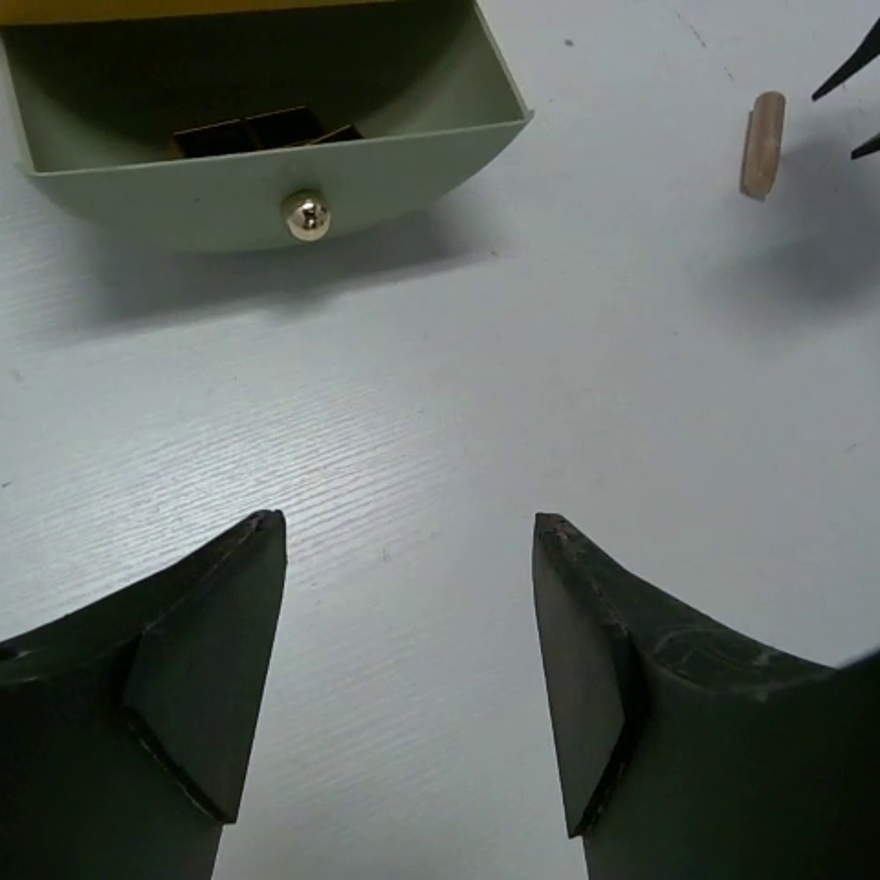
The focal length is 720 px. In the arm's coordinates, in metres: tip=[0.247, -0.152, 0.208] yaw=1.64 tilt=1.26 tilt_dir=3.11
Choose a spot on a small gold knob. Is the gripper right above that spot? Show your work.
Small gold knob: at (307, 215)
Spot straight below the gripper: (300, 632)
Offset right in the picture ~ -0.017 m
Offset up in the picture ~ 0.170 m
Picture right, in the arm's axes = (cos(yaw), sin(yaw)) = (cos(1.64), sin(1.64)) = (-0.069, 0.998)
Picture up, in the arm's axes = (-sin(yaw), cos(yaw)) = (-0.998, -0.069)
Move = offset right * picture right + offset up * picture up = -0.017 * (-0.069, 0.998) + 0.170 * (-0.998, -0.069) = (-0.168, -0.029) m
Target = tip + move = (0.247, -0.152) + (-0.168, -0.029) = (0.079, -0.181) m
Distance to move = sqrt((-0.168)**2 + (-0.029)**2) = 0.170 m
Lined up (within 0.02 m)? 0.170 >= 0.02, so no
